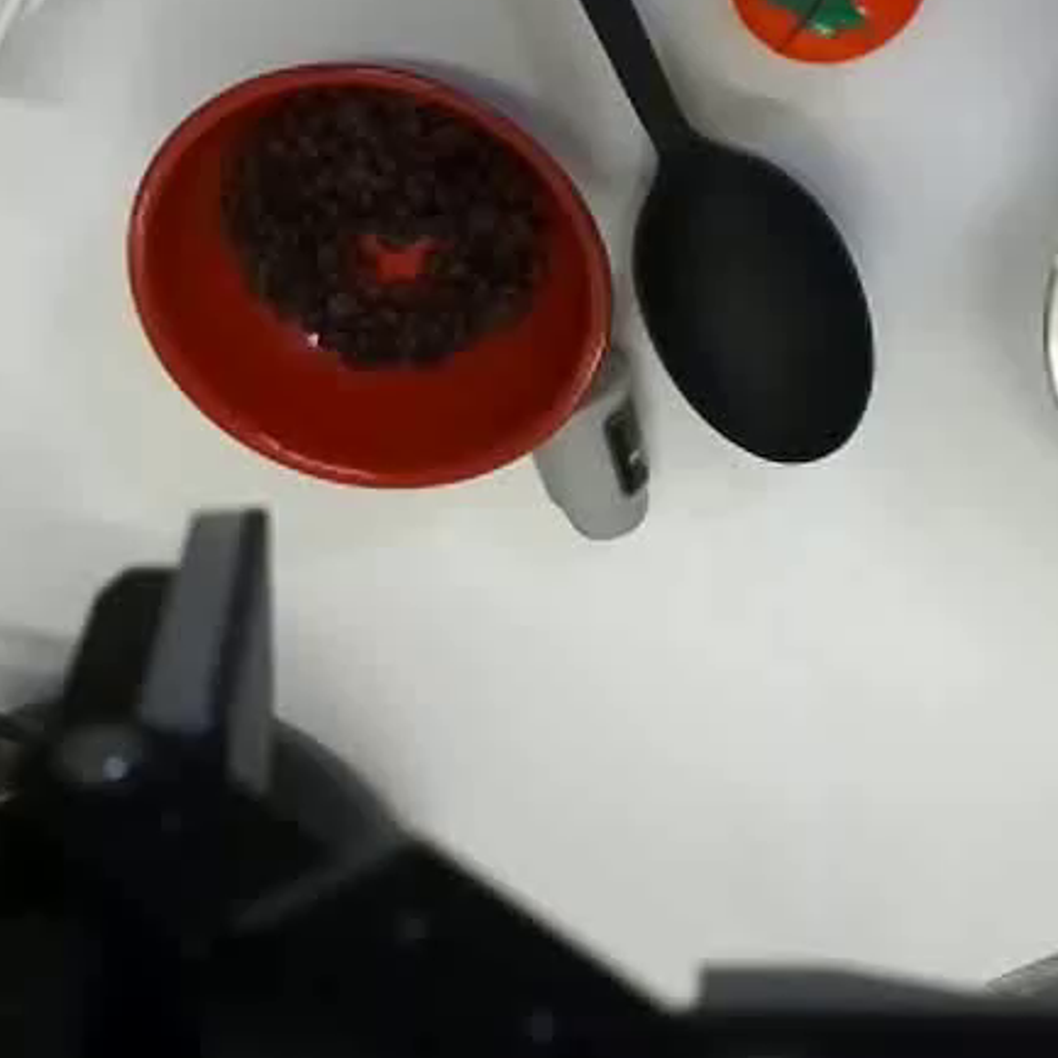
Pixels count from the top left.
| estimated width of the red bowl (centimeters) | 16 |
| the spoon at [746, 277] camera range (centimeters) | 58 |
